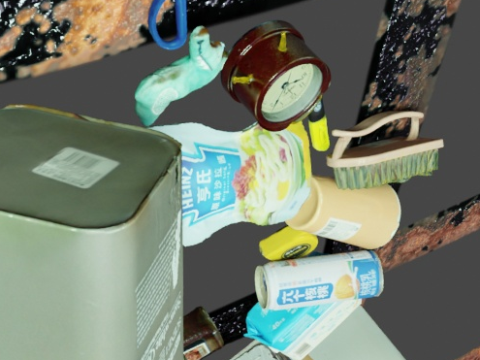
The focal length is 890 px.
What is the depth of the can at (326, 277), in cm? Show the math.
Opposite edges: (255, 289), (382, 271)
True size across the view ≈ 14.3 cm
Size in pixels = √((382 - 255)² + (289 - 271)²) = 128 px
Depth = focal length × true size / size in pixels = 890 × 14.3 / 128 = 99.4 cm
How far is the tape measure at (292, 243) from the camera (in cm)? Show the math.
Opposite edges: (259, 246), (318, 238)
True size across the view ≈ 6.7 cm
Size in pixels = √((318 - 259)² + (246 - 238)²) = 60 px
Depth = focal length × true size / size in pixels = 890 × 6.7 / 60 = 99.4 cm
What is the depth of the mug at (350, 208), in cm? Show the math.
Opposite edges: (305, 200), (398, 226)
True size across the view ≈ 10.5 cm
Size in pixels = √((398 - 305)² + (226 - 200)²) = 97 px
Depth = focal length × true size / size in pixels = 890 × 10.5 / 97 = 96.3 cm
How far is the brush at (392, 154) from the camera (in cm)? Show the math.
Opposite edges: (327, 160), (443, 142)
True size across the view ≈ 12.3 cm
Size in pixels = √((443 - 327)² + (160 - 142)²) = 117 px
Depth = focal length × true size / size in pixels = 890 × 12.3 / 117 = 93.6 cm
